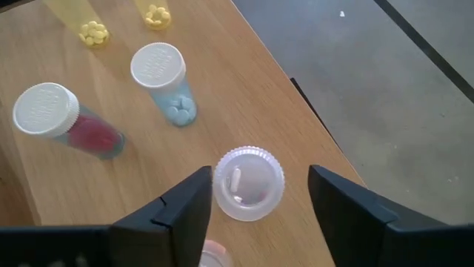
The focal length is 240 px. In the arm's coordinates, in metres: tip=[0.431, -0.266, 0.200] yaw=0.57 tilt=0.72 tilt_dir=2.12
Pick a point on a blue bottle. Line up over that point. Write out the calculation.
Blue bottle: pixel (176, 104)
Where the gripper would land: (265, 175)
Offset right in the image ~ -0.050 m
Offset up in the image ~ 0.046 m
Image right, in the arm's axes = (cos(yaw), sin(yaw)) = (cos(0.57), sin(0.57)) = (0.842, 0.540)
Image up, in the arm's axes = (-sin(yaw), cos(yaw)) = (-0.540, 0.842)
Move = offset right * image right + offset up * image up = -0.050 * (0.842, 0.540) + 0.046 * (-0.540, 0.842) = (-0.067, 0.012) m
New position = tip + move = (0.431, -0.266) + (-0.067, 0.012) = (0.364, -0.254) m
Length of the move = sqrt((-0.067)**2 + 0.012**2) = 0.068 m
Lined up before moving (within 0.02 m)? 0.068 >= 0.02, so no
